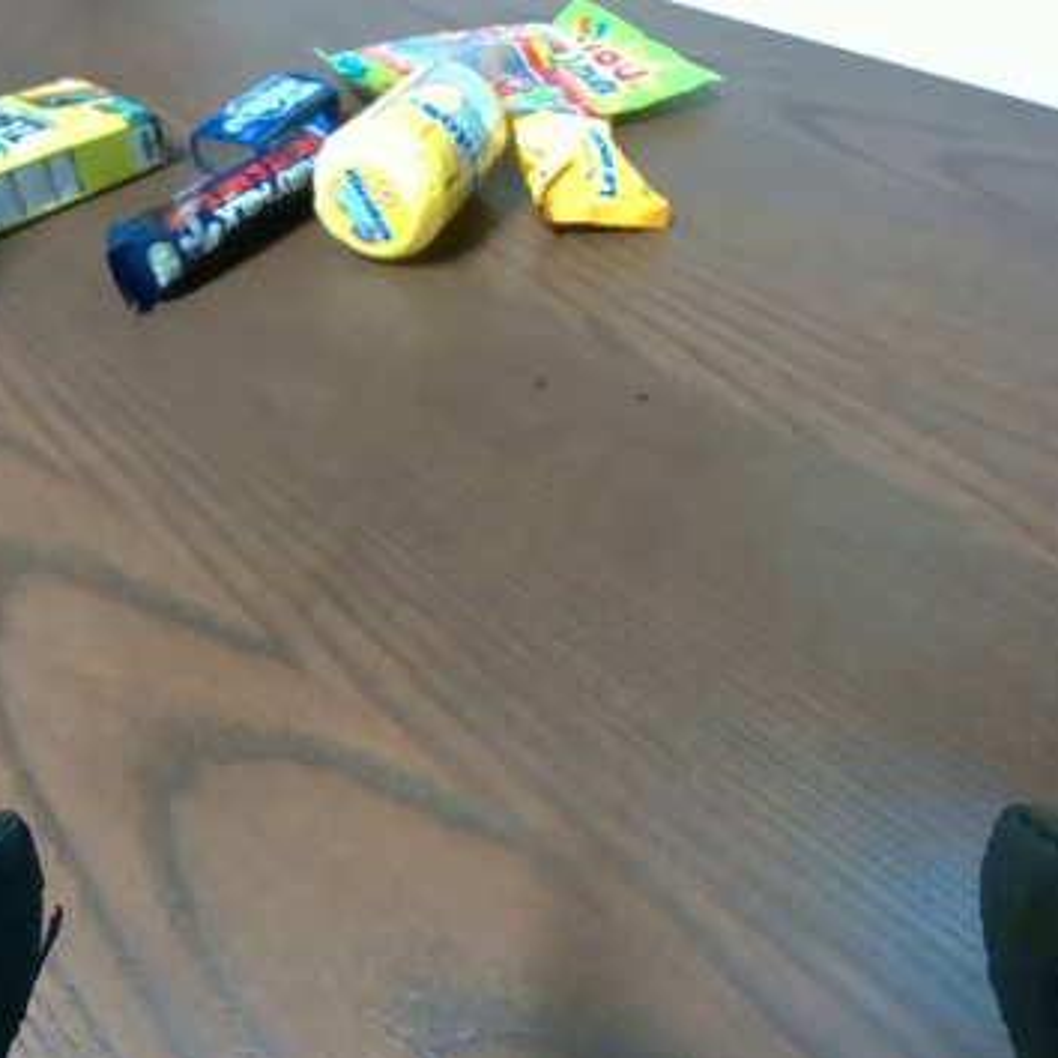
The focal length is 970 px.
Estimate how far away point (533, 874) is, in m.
0.232
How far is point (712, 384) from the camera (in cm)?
36.3
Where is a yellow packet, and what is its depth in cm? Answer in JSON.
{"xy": [587, 183], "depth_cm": 42.5}
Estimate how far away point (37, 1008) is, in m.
0.211
